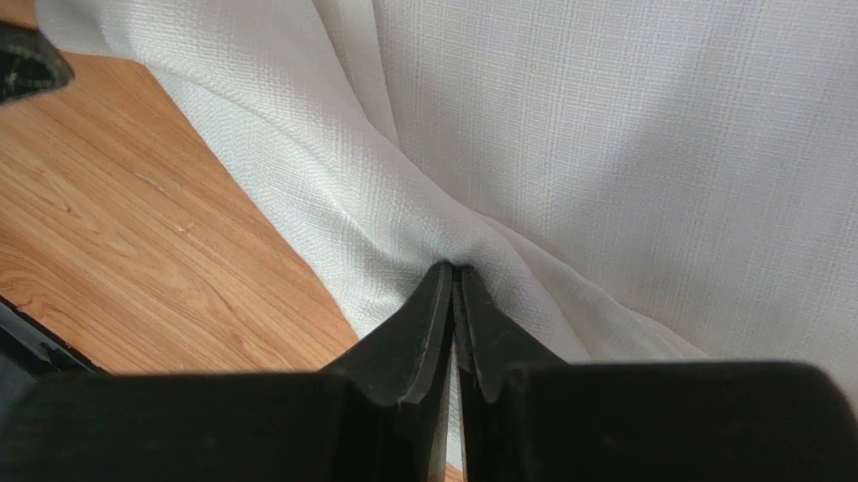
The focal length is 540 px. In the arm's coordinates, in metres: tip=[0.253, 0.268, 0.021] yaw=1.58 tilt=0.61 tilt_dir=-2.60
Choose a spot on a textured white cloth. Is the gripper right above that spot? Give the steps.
Textured white cloth: at (653, 112)
Going straight down, the gripper lands at: (467, 261)
Offset right in the picture ~ 0.046 m
Offset up in the picture ~ 0.047 m
Picture right, in the arm's axes = (cos(yaw), sin(yaw)) = (cos(1.58), sin(1.58)) = (-0.009, 1.000)
Picture up, in the arm's axes = (-sin(yaw), cos(yaw)) = (-1.000, -0.009)
Move = offset right * picture right + offset up * picture up = 0.046 * (-0.009, 1.000) + 0.047 * (-1.000, -0.009) = (-0.047, 0.046) m
Goal = tip + move = (0.253, 0.268) + (-0.047, 0.046) = (0.206, 0.314) m
Distance to move = sqrt((-0.047)**2 + 0.046**2) = 0.066 m
Lined up (within 0.02 m)? 0.066 >= 0.02, so no
